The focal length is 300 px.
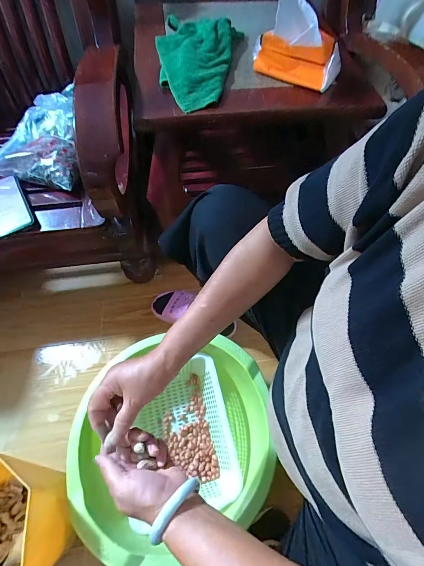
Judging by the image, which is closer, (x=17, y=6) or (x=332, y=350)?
(x=332, y=350)

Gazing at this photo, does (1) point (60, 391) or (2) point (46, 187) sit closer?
(2) point (46, 187)

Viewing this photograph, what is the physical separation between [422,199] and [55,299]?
931mm

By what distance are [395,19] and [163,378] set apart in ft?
3.399

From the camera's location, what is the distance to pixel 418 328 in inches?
7.97

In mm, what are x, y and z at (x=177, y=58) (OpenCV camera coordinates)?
(-67, -441, 584)

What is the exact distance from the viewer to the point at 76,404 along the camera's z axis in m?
0.775

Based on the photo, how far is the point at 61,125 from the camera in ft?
2.559

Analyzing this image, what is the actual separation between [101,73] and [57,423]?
2.581 feet

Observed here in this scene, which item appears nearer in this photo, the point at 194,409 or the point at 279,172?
the point at 194,409

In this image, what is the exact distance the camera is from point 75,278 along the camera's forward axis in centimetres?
94.1

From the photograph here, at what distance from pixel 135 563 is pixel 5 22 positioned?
4.062ft

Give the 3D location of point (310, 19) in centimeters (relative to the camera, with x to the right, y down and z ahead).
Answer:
(16.6, -44.4, 49.0)

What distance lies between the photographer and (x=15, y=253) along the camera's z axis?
0.728 metres

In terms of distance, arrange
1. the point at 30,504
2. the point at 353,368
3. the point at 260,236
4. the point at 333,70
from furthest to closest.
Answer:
the point at 333,70 > the point at 30,504 > the point at 260,236 > the point at 353,368

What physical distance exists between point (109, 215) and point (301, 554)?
593mm

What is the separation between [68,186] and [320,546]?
74.6cm

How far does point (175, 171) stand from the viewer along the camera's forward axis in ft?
2.354

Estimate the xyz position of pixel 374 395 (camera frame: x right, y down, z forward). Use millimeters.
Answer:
(122, 84, 227)

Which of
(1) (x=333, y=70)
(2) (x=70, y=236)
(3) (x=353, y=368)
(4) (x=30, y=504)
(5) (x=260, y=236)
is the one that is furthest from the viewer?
(2) (x=70, y=236)

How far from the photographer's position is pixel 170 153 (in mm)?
652

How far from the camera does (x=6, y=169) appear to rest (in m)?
0.711

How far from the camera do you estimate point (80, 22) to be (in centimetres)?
81.8
